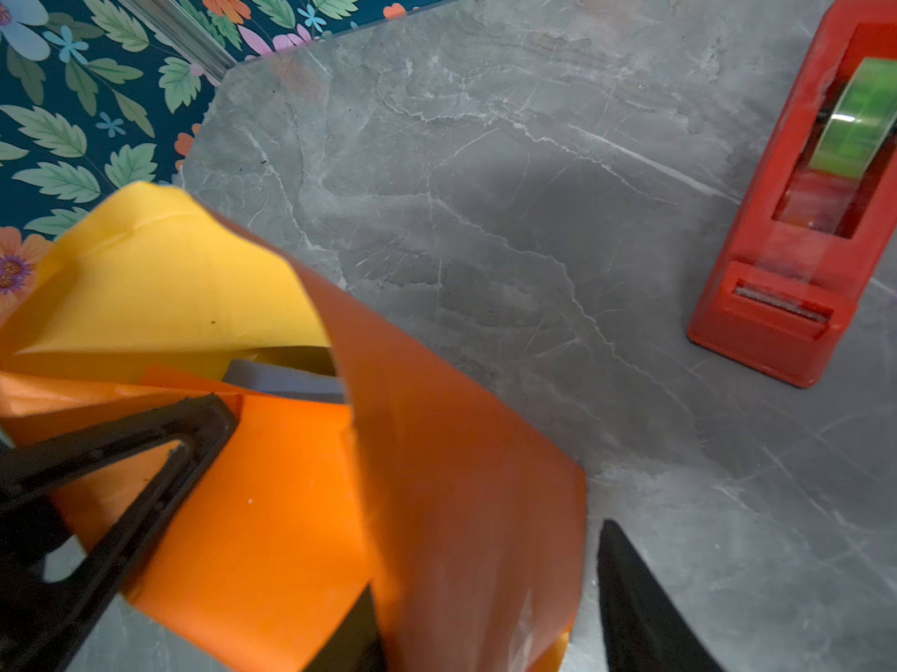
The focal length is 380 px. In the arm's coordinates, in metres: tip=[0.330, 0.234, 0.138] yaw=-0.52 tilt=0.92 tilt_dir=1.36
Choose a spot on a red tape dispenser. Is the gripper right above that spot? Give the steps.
Red tape dispenser: pixel (801, 299)
Spot straight below the gripper: (594, 518)
Gap right in the picture ≈ 0.096 m
Gap up in the picture ≈ 0.074 m
Picture right, in the arm's axes = (cos(yaw), sin(yaw)) = (cos(-0.52), sin(-0.52)) = (0.868, -0.497)
Picture up, in the arm's axes = (-sin(yaw), cos(yaw)) = (0.497, 0.868)
Move = gap right * picture right + gap up * picture up = 0.096 * (0.868, -0.497) + 0.074 * (0.497, 0.868) = (0.120, 0.017) m
Goal = tip + move = (0.330, 0.234) + (0.120, 0.017) = (0.450, 0.251) m
Length of the move = sqrt(0.120^2 + 0.017^2) = 0.121 m
Lined up (within 0.02 m)? 0.121 >= 0.02, so no
